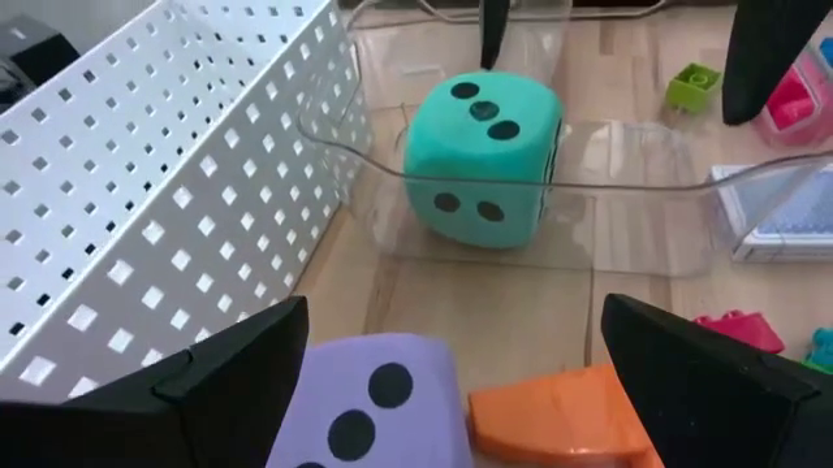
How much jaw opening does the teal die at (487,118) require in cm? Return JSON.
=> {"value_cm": 8.3}
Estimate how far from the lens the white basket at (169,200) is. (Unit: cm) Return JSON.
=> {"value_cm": 17.9}
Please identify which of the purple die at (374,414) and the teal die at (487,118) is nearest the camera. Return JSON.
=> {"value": "purple die"}
